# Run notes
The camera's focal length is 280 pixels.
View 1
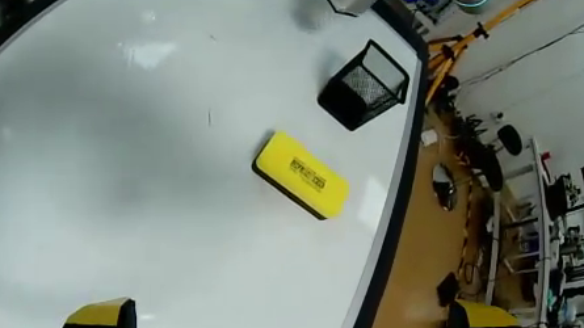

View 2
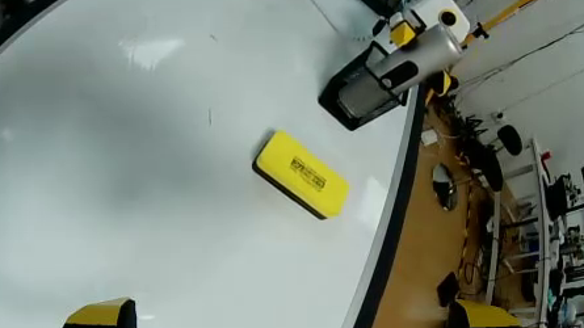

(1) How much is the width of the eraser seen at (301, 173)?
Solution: Around 5.4 cm.
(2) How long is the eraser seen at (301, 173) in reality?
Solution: Around 11.0 cm.
